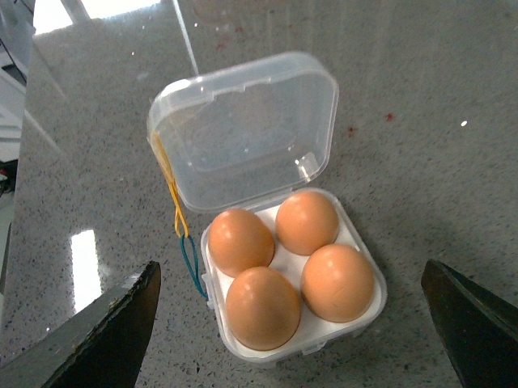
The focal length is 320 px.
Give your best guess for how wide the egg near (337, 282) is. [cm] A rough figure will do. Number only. 4
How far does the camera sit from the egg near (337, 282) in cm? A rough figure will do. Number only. 17
